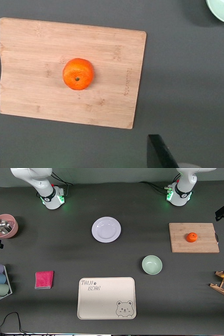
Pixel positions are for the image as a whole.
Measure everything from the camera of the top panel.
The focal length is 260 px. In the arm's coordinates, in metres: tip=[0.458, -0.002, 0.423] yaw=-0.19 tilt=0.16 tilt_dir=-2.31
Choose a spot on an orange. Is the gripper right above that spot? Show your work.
Orange: pixel (77, 74)
Spot straight below the gripper: (100, 41)
Gap right in the image ≈ -0.047 m
Gap up in the image ≈ -0.062 m
Image right, in the arm's axes = (cos(yaw), sin(yaw)) = (cos(-0.19), sin(-0.19)) = (0.982, -0.189)
Image up, in the arm's axes = (-sin(yaw), cos(yaw)) = (0.189, 0.982)
Move = gap right * image right + gap up * image up = -0.047 * (0.982, -0.189) + (-0.062) * (0.189, 0.982) = (-0.058, -0.052) m
Goal = tip + move = (0.458, -0.002) + (-0.058, -0.052) = (0.400, -0.054) m
Length of the move = sqrt((-0.058)^2 + (-0.052)^2) = 0.078 m
Lined up (within 0.02 m)? 0.078 >= 0.02, so no
